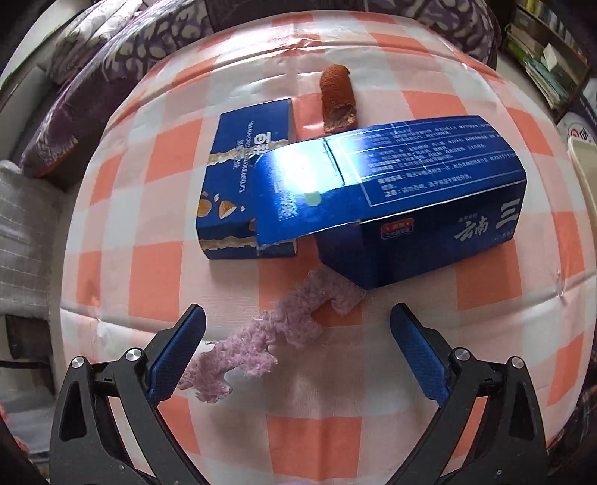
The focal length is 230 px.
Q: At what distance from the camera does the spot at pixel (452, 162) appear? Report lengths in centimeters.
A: ~8.1 centimeters
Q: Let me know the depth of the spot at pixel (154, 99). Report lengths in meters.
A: ~0.194 meters
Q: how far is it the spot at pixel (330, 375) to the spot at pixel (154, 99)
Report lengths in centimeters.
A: ~32.1 centimeters
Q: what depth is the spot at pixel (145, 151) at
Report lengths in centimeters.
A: ~17.7 centimeters
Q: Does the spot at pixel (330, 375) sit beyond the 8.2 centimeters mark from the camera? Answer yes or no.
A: Yes
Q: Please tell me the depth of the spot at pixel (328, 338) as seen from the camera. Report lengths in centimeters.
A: ~11.3 centimeters
